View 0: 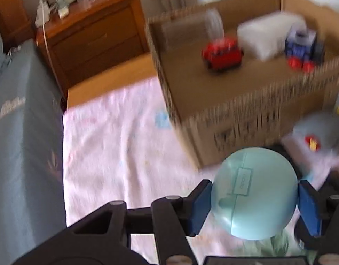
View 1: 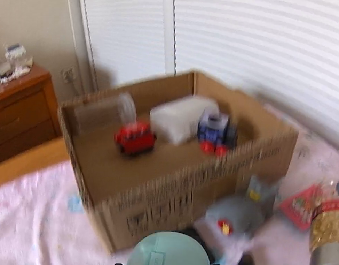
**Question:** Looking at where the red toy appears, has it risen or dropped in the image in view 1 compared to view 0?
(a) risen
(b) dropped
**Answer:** b

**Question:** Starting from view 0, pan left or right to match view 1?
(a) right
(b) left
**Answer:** a

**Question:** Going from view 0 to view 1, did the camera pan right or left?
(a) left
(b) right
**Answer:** b

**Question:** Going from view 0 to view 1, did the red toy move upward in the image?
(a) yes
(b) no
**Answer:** b

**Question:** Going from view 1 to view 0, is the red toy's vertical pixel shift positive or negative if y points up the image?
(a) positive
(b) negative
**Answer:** a

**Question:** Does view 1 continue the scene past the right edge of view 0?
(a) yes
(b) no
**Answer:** a

